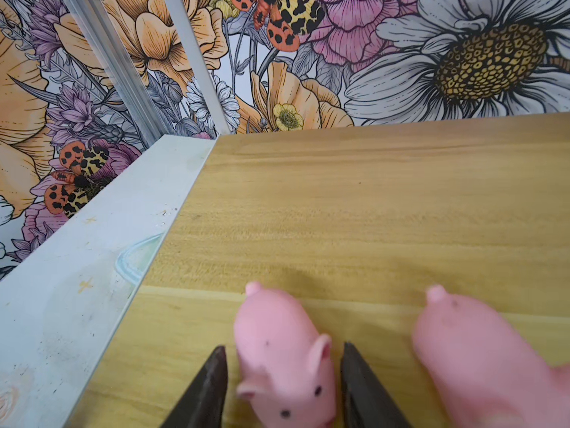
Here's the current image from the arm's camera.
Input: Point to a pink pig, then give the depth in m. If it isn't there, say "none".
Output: 282,382, 0.08 m
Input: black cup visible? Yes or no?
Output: no
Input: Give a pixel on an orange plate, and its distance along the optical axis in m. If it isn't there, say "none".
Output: none
